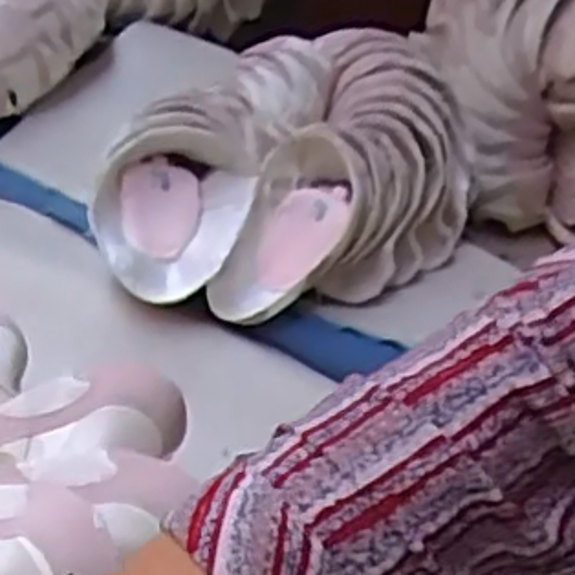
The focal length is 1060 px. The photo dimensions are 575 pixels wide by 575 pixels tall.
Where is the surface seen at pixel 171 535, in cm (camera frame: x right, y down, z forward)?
(-3.2, 6.8, 28.5)

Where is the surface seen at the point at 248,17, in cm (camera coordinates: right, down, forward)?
(-6.1, -38.9, 159.8)

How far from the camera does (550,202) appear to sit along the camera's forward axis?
4.502 feet

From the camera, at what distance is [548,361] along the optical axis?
0.979ft

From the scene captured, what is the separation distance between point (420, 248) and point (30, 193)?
46.4 centimetres

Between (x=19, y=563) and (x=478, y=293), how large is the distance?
78.4cm

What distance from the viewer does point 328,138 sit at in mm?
1149

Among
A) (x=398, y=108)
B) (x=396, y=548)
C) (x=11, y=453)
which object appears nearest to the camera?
(x=396, y=548)

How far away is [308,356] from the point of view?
110.1cm

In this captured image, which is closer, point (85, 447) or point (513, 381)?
point (513, 381)

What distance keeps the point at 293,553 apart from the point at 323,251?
2.696 ft

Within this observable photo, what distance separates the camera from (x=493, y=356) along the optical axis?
0.300m

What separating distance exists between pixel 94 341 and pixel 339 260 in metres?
0.271

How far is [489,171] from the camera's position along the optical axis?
4.277ft

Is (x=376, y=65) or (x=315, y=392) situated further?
(x=376, y=65)

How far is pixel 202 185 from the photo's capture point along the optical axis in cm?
117.6

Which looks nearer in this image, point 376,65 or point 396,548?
point 396,548

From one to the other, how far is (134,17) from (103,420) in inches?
42.03

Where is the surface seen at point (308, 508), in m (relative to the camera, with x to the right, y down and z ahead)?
(0.006, 0.060, 0.286)

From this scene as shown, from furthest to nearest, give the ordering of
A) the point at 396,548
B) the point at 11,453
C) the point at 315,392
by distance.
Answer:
the point at 315,392
the point at 11,453
the point at 396,548

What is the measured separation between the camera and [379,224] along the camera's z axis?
45.03 inches

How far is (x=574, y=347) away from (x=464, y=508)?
0.052 metres

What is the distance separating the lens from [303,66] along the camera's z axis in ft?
4.214
